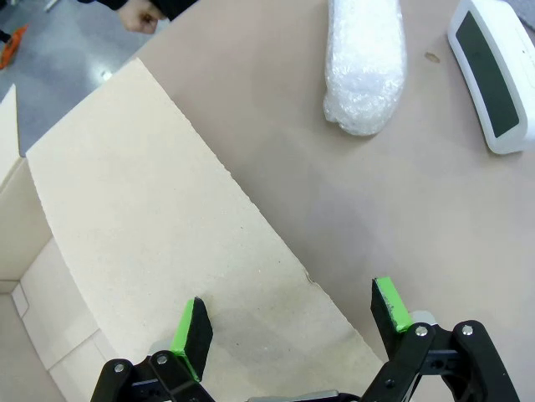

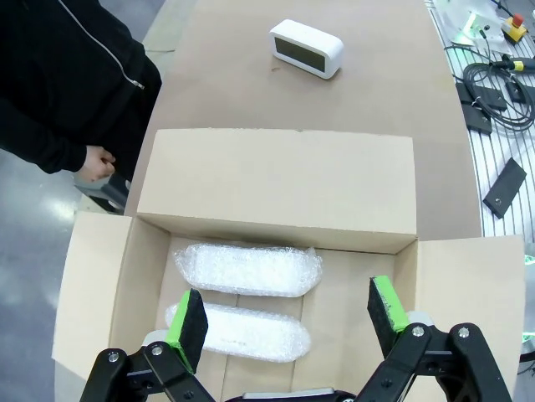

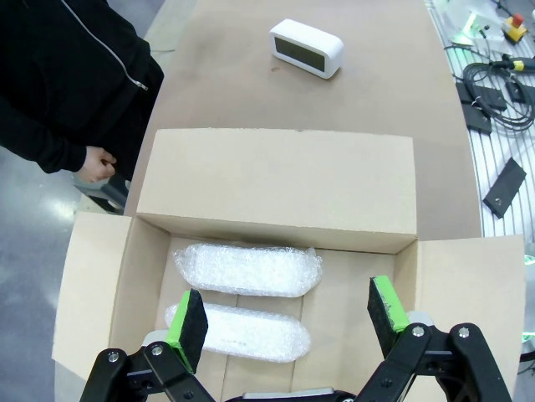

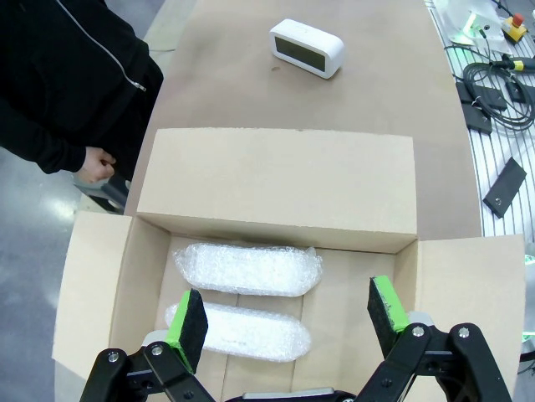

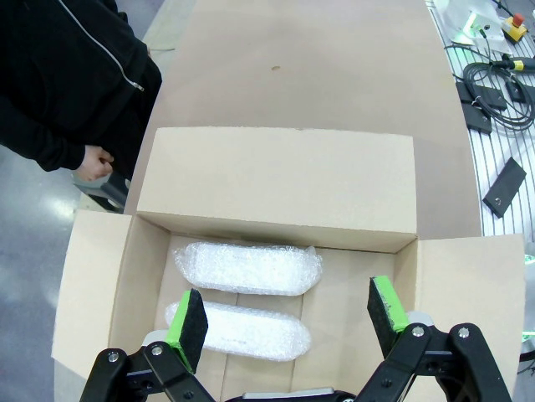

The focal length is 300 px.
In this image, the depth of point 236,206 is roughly 0.347 m.
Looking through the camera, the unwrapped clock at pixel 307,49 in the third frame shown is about 0.473 m away.
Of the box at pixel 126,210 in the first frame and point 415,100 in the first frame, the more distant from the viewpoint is point 415,100 in the first frame.
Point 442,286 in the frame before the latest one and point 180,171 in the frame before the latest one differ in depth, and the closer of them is point 442,286 in the frame before the latest one.
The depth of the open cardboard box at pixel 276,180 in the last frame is 0.348 m.
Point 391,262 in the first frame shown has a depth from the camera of 0.228 m.
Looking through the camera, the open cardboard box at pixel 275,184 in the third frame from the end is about 0.347 m away.
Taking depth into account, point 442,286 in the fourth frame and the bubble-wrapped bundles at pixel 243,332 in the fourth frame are 0.228 m apart.
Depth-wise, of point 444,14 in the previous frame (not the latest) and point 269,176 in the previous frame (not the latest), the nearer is point 269,176 in the previous frame (not the latest).
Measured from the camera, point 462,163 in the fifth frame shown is 0.427 m away.
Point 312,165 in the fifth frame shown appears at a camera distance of 0.346 m.
